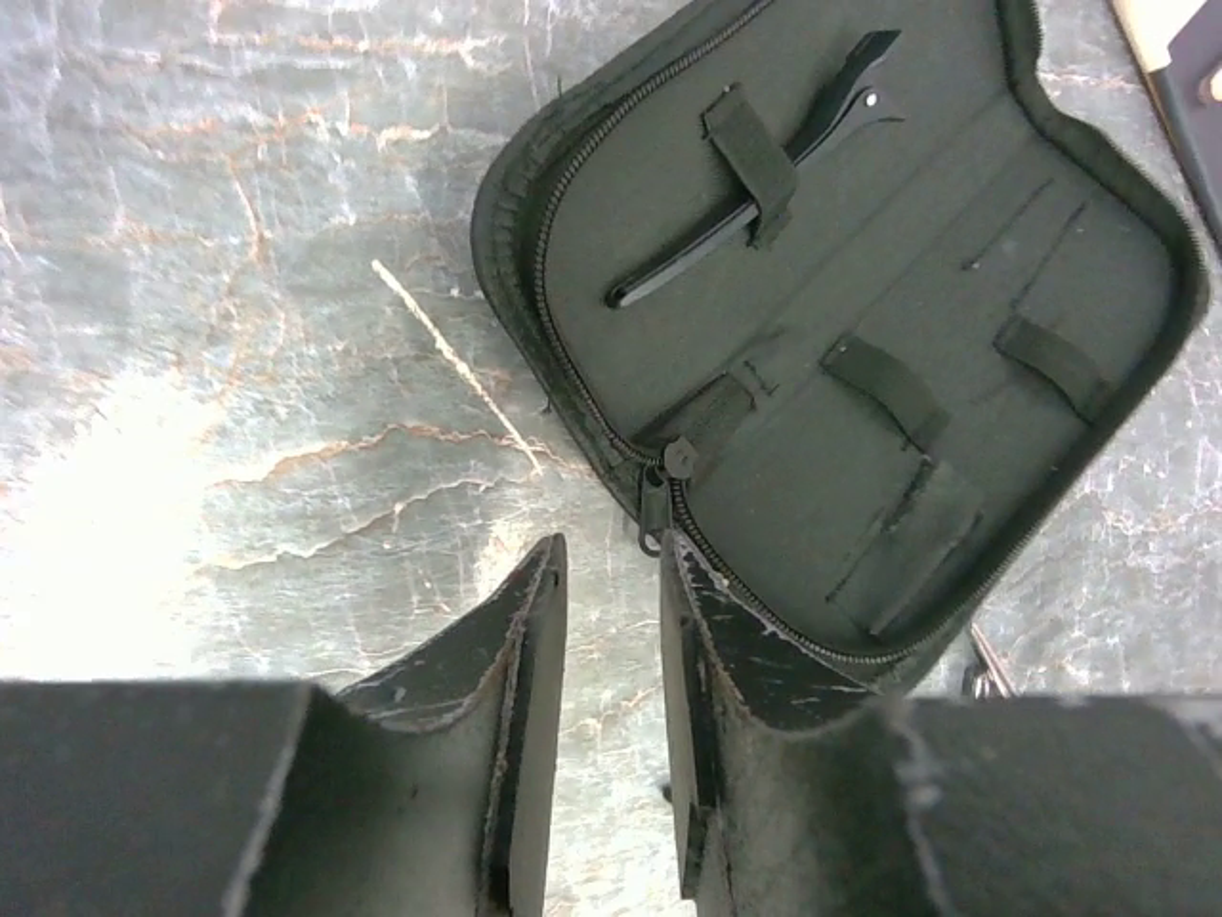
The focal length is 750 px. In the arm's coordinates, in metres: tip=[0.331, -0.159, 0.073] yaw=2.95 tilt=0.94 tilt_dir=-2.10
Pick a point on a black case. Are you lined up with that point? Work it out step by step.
Black case: at (837, 297)
Spot straight below the gripper: (523, 527)
Gap right in the image: about 0.102 m
Gap up in the image: about 0.070 m
Image right, in the arm's axes = (cos(yaw), sin(yaw)) = (cos(2.95), sin(2.95)) = (-0.982, 0.190)
Image up, in the arm's axes = (-sin(yaw), cos(yaw)) = (-0.190, -0.982)
Move = gap right * image right + gap up * image up = 0.102 * (-0.982, 0.190) + 0.070 * (-0.190, -0.982) = (-0.113, -0.049) m
Goal = tip + move = (0.331, -0.159) + (-0.113, -0.049) = (0.218, -0.208) m
Length of the move = sqrt((-0.113)^2 + (-0.049)^2) = 0.123 m
Lined up (within 0.02 m)? 0.123 >= 0.02, so no
